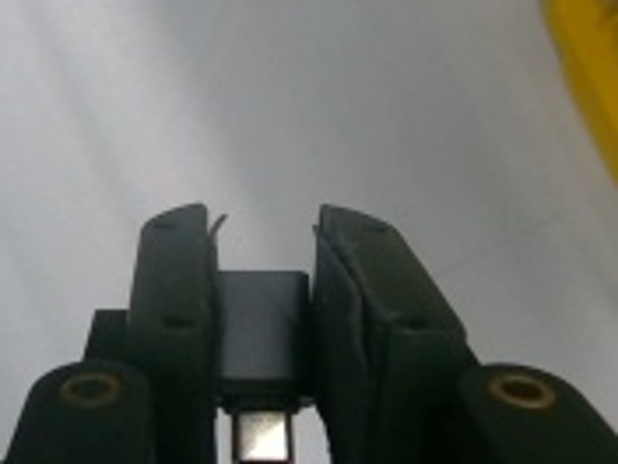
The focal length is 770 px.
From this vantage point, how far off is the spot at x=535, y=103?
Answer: About 331 mm.
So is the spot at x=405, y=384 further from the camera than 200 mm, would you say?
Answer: No
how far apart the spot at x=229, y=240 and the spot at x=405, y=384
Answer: Somewhere around 246 mm.
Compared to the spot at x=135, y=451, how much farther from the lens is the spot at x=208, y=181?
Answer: By about 256 mm.
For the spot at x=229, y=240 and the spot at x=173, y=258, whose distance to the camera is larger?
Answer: The spot at x=229, y=240 is farther.
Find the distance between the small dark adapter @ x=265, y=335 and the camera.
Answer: I'd say 96 mm.
